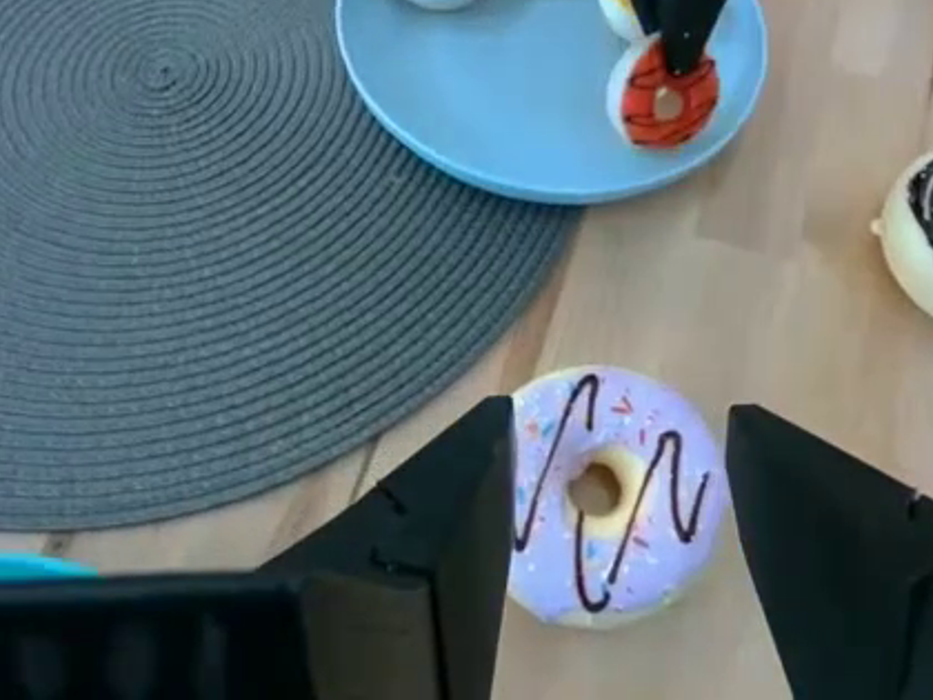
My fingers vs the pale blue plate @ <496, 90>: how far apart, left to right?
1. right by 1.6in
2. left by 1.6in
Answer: 2.
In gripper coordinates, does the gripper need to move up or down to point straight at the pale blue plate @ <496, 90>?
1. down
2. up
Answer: 2.
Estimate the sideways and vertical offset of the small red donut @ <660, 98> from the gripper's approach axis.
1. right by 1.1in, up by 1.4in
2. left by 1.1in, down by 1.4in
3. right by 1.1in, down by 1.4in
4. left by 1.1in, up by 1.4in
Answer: 1.
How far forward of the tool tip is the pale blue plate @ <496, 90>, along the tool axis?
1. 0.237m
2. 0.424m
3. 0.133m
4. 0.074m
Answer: 1.
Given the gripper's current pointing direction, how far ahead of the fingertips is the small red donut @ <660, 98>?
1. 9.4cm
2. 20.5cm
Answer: 2.
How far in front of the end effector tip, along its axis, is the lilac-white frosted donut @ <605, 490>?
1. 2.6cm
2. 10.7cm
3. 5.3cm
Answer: 2.
